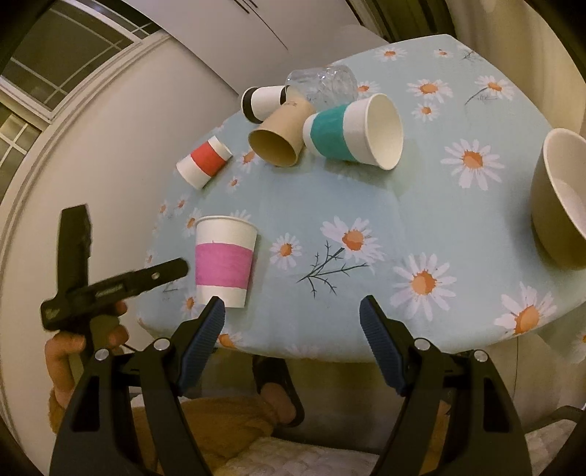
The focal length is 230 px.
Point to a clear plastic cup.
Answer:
[322, 82]

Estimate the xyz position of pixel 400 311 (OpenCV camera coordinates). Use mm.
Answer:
(86, 53, 155)

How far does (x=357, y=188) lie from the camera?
21.9 centimetres

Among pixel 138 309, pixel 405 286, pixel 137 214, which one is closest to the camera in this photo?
pixel 405 286

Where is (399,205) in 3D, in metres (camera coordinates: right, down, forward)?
(0.099, -0.035, 0.187)

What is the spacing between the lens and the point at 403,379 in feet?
0.198

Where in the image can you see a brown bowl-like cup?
(559,198)

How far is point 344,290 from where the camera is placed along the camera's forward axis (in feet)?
0.621

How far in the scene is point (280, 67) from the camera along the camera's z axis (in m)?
1.162

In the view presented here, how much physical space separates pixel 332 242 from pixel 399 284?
76mm

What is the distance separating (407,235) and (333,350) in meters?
0.116

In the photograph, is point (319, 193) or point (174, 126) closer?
point (319, 193)

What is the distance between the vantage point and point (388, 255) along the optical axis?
17.8cm

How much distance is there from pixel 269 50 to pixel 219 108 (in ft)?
1.692

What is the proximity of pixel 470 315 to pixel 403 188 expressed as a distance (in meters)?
0.128

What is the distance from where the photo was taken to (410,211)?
17.9 cm

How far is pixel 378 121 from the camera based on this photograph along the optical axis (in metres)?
0.170

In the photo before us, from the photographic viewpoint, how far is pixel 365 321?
0.351ft

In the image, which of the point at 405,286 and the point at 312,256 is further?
the point at 312,256
